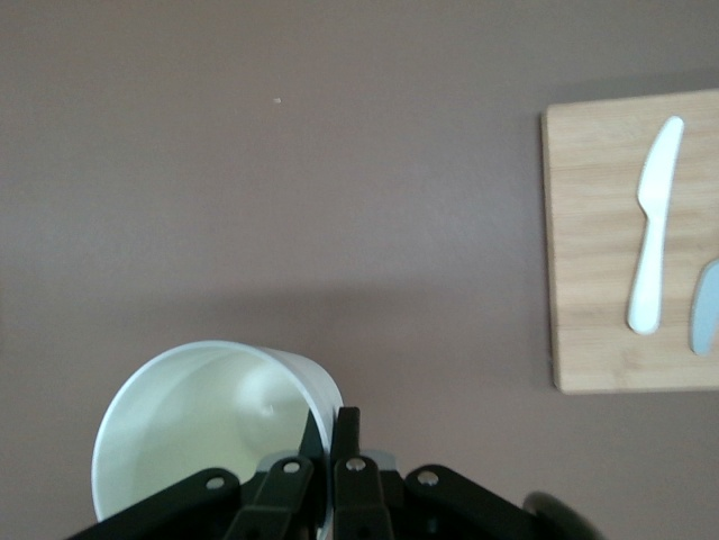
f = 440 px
**Say whether the spot at pixel (206, 134) sits closer to the lens than the spot at pixel (220, 493) does. Reply YES or NO.**
NO

**Say whether the spot at pixel (116, 82) sits closer to the lens than the spot at pixel (670, 174) does. Reply YES or NO.**
NO

**How far is it from the spot at pixel (140, 173) over to the spot at pixel (116, 82)?**
3.5 inches

**How far into the scene is the spot at pixel (140, 173), counting from the camera?**
15.8 inches

